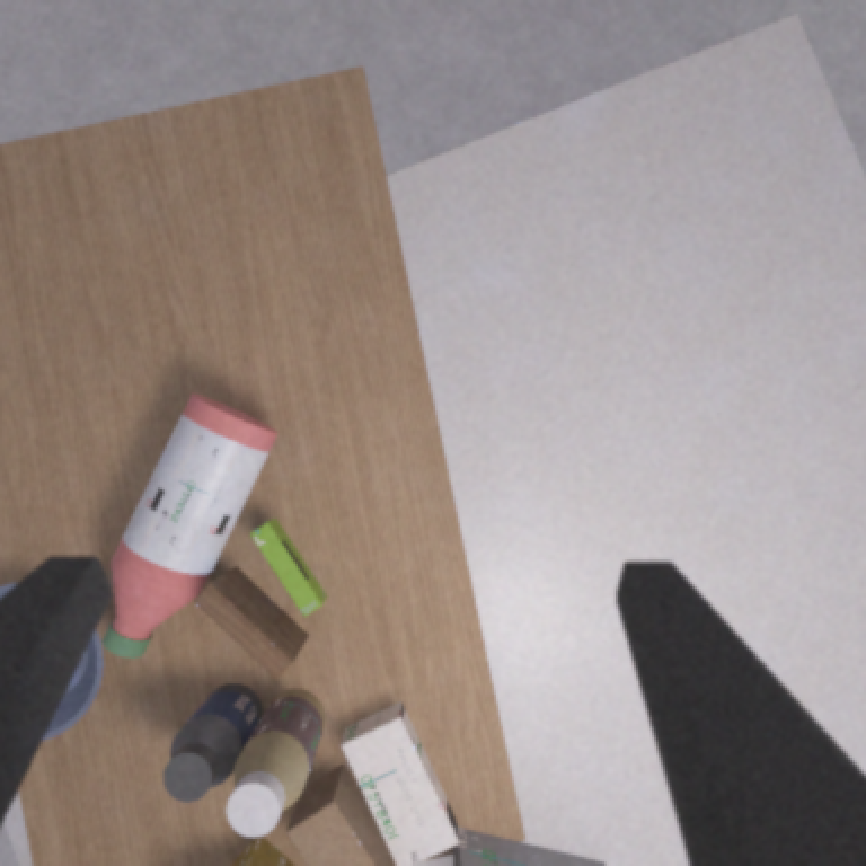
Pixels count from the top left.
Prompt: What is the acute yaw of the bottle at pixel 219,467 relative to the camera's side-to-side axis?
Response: 64°

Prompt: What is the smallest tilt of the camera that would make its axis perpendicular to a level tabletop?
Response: 2°

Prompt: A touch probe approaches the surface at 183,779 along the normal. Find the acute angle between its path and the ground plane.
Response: 90°

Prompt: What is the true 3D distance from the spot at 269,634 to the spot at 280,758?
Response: 0.076 m

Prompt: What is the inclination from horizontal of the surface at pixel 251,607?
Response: 89°

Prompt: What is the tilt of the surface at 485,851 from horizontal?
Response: 90°

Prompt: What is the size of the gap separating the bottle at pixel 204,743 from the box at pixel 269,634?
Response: 0.043 m

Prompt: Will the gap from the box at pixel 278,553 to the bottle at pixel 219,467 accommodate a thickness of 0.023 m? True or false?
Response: False

